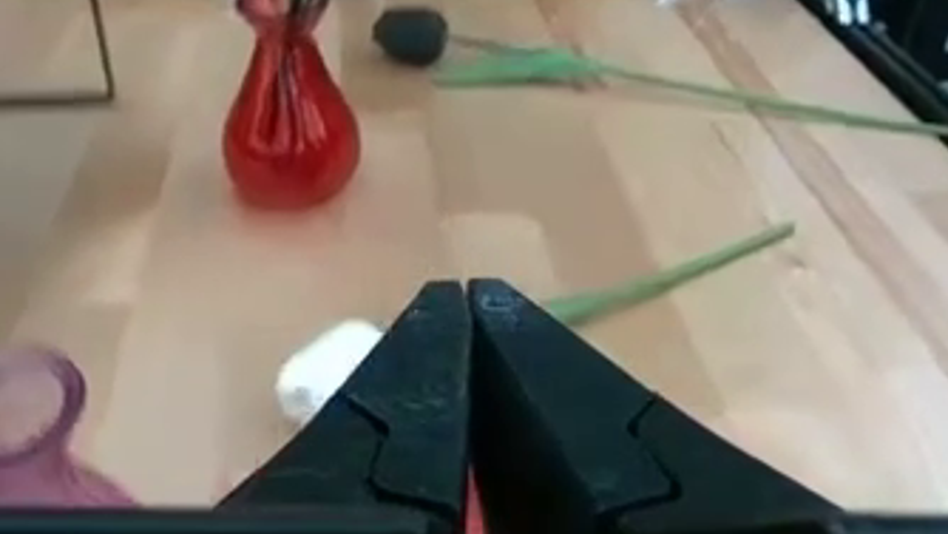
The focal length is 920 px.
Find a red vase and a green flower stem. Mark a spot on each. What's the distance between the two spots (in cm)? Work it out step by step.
Red vase: pixel (293, 123), depth: about 43.8 cm
Green flower stem: pixel (608, 302), depth: about 40.0 cm
Gap in the image plane: about 16.1 cm
Depth gap = 43.8 - 40.0 = 3.8 cm
Distance = sqrt(gap in the image plane^2 + depth gap^2) = sqrt(16.1^2 + 3.8^2) = 16.5 cm
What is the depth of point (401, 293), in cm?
40.7
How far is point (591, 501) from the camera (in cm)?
6.0
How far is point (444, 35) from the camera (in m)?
0.571
